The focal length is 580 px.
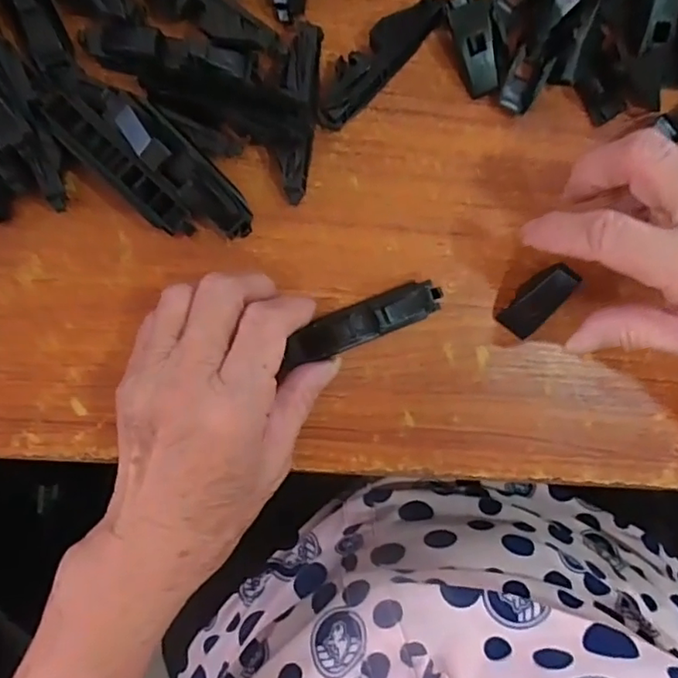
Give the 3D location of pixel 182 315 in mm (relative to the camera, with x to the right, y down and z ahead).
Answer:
(-64, -10, 236)

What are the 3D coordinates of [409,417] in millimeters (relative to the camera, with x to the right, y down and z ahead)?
(35, 39, 289)

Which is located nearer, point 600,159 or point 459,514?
point 600,159

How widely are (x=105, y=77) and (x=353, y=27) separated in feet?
0.39

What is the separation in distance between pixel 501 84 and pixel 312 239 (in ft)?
0.39

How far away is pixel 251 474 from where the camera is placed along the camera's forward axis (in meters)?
0.23

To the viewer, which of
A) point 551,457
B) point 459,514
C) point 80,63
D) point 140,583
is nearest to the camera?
point 140,583

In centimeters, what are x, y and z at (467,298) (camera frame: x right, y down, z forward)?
(6.5, -2.1, 29.1)

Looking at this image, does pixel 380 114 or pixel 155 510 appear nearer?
pixel 155 510

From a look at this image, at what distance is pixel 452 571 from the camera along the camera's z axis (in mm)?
307

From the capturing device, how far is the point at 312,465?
287 mm

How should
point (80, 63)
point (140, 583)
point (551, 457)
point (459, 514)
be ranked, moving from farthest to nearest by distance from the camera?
1. point (459, 514)
2. point (551, 457)
3. point (80, 63)
4. point (140, 583)

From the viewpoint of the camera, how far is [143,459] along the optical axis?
0.765ft

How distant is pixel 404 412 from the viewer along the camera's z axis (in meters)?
0.29

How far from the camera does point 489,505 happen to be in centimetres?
36.4

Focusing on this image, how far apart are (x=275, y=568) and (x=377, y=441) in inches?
5.16

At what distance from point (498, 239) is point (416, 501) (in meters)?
0.18

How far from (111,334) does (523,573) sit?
247 millimetres

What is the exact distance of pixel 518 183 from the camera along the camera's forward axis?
293mm

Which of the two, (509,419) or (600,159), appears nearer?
(600,159)

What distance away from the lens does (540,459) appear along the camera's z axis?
0.30m

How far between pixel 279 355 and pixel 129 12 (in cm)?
17.1

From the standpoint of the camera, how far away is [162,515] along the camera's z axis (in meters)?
0.23
